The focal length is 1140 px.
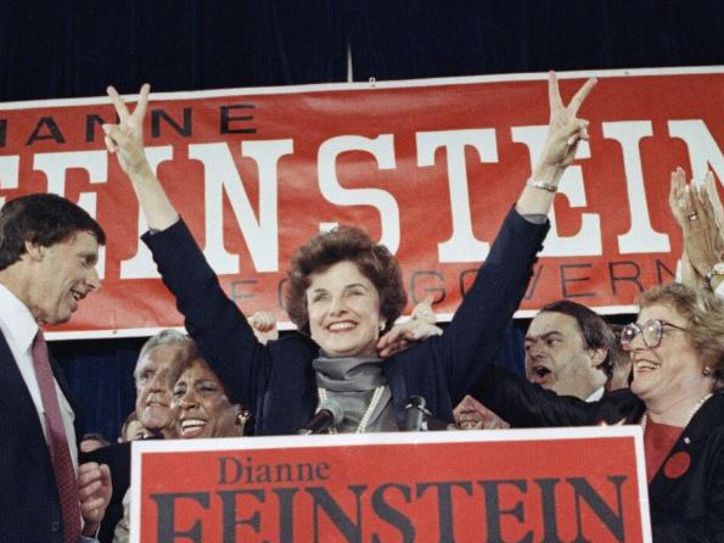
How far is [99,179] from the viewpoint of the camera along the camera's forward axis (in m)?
3.48

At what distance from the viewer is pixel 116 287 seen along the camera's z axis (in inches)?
132

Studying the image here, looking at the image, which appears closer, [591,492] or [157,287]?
[591,492]

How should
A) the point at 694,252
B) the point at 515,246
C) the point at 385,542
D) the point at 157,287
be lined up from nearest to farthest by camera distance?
the point at 385,542 < the point at 515,246 < the point at 694,252 < the point at 157,287

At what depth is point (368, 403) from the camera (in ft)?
6.87

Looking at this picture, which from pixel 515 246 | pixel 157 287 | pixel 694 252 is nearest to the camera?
pixel 515 246

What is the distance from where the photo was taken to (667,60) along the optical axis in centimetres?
368

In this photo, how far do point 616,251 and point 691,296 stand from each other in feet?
2.96

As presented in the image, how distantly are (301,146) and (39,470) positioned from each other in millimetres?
1693

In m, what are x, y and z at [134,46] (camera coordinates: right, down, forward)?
(-0.76, -0.75, 3.78)

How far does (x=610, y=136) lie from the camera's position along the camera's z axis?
3456 mm

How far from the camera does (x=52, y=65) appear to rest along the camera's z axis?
12.3 ft

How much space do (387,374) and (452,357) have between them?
0.13 meters

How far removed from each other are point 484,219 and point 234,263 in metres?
0.76

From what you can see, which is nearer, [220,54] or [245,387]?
[245,387]

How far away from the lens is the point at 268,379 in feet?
7.22

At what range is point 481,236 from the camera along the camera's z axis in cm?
337

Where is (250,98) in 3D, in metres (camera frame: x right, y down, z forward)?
(-0.35, -0.54, 3.55)

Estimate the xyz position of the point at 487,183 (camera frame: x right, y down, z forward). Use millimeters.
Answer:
(377, -265, 3429)

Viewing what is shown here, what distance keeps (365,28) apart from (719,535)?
2279mm

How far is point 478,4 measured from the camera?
3801mm

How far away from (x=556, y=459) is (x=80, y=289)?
3.79ft

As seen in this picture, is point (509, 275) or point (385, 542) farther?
point (509, 275)
